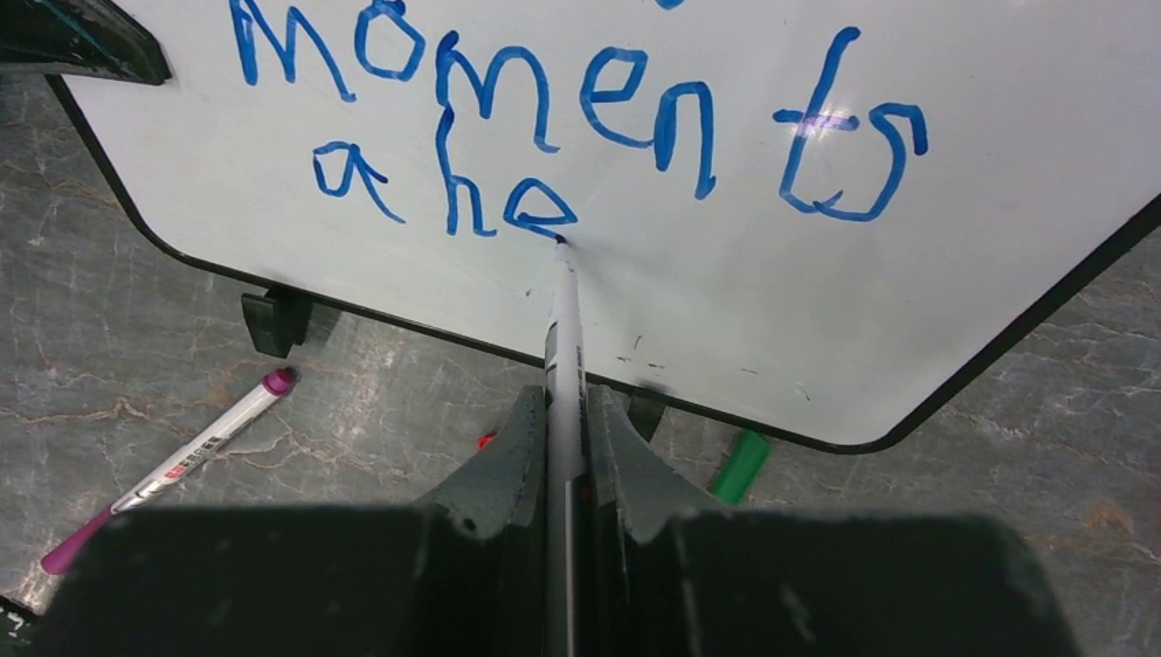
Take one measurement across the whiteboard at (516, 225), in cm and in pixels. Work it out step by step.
Actual size ≈ 30.3 cm
Endpoints: (147, 225), (1124, 225)
Size in pixels = 1124 - 147 = 977 px
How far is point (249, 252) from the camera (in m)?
0.22
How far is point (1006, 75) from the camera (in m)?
0.12
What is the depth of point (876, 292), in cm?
16.6
